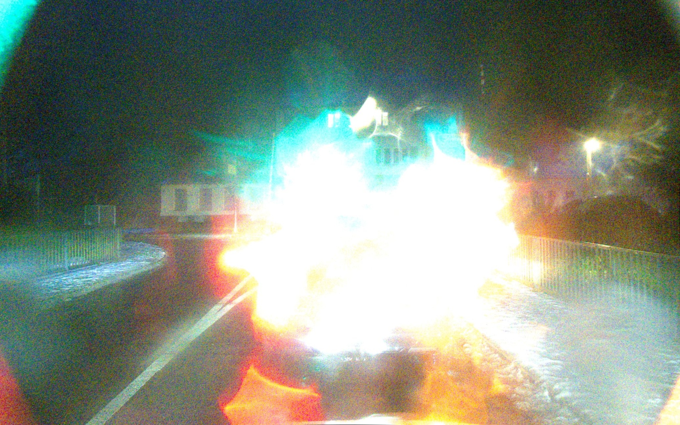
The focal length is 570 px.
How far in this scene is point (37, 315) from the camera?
346 inches

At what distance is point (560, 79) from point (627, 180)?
2493mm

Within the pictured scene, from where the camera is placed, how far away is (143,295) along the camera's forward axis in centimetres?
1080

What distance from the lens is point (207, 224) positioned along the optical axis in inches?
1913

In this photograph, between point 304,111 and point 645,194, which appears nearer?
point 645,194

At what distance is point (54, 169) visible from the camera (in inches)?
2448

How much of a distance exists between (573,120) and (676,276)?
9.85 m

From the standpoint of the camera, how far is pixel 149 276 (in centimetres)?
1376

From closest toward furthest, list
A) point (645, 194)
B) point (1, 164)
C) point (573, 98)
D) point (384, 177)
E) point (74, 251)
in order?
point (645, 194), point (74, 251), point (573, 98), point (1, 164), point (384, 177)

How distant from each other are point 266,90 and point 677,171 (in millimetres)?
66544

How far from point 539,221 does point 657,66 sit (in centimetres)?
465

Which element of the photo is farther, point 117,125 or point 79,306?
point 117,125

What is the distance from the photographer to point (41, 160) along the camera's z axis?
6196 cm

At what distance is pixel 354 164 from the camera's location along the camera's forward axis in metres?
49.5

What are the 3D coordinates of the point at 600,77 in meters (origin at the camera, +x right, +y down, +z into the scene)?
(4.99, -2.46, 11.22)

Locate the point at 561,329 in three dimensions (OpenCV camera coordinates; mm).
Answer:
(2613, 1387, 6934)

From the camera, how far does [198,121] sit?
6872 centimetres

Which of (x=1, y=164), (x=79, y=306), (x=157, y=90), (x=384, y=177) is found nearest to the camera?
(x=79, y=306)

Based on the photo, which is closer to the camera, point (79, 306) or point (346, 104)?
point (79, 306)

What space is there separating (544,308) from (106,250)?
11639mm

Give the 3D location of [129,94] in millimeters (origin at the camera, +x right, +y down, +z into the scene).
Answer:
(-28241, -14286, 74545)

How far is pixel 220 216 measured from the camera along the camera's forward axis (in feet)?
160

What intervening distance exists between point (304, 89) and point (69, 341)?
48.1m
